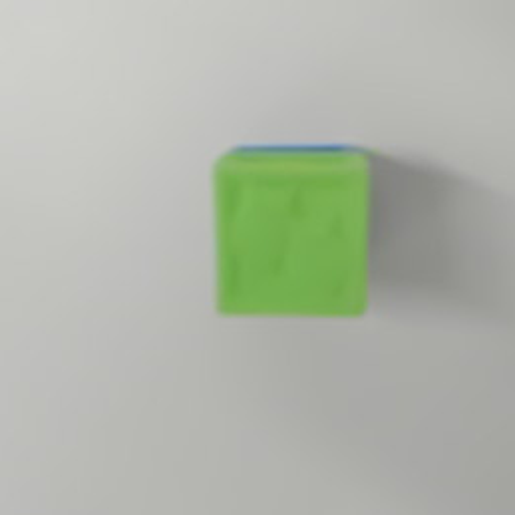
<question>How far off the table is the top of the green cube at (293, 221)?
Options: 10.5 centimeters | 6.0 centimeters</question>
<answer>10.5 centimeters</answer>
